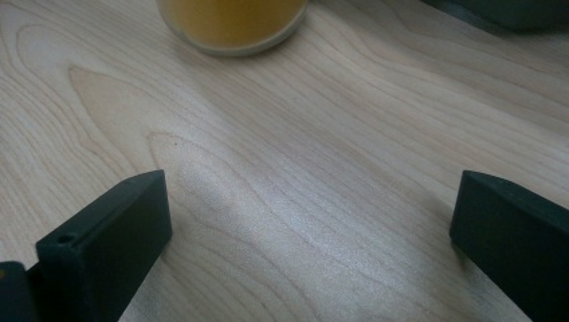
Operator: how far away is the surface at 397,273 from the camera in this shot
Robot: 79 mm.
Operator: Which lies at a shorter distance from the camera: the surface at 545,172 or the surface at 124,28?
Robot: The surface at 545,172.
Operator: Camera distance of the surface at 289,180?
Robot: 92 mm.
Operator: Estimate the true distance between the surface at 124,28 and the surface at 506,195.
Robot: 149 mm.
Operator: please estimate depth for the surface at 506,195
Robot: 62 mm.
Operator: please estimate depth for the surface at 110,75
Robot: 114 mm.
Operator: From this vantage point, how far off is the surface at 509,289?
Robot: 61 mm.
